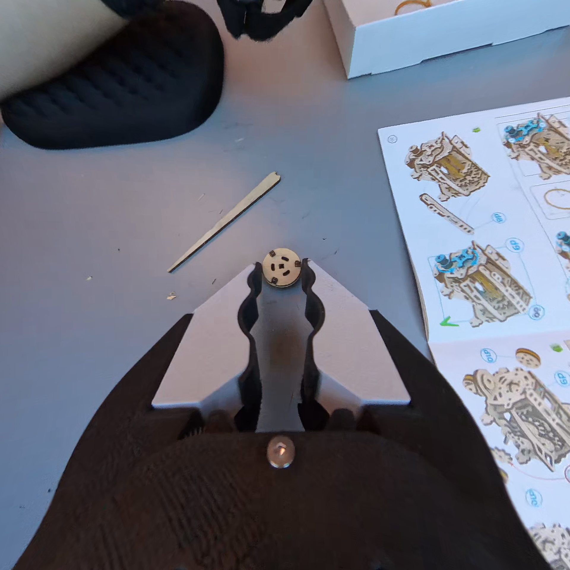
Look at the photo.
- the white box @ (432, 40) camera depth: 6.7 inches
- the open booklet @ (478, 246) depth value: 5.9 inches
- depth to the grey table @ (154, 308): 6.5 inches
- the small round wooden disc @ (281, 271) range from camera: 6.1 inches
